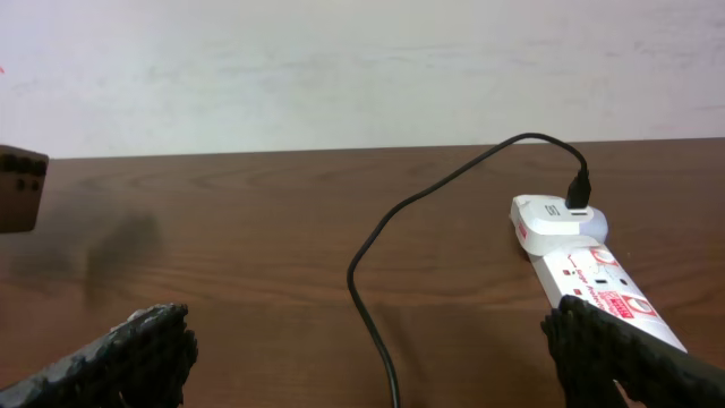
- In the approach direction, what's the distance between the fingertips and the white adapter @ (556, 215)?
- 210 millimeters
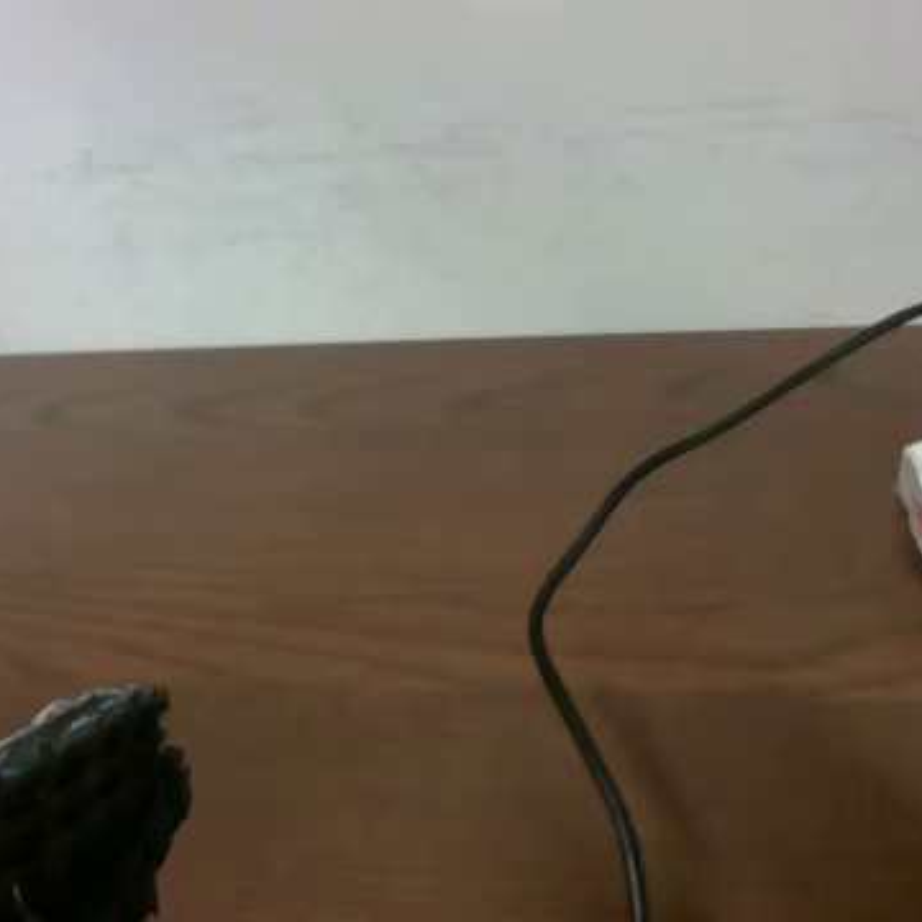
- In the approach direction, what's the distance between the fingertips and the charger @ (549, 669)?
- 195 millimeters
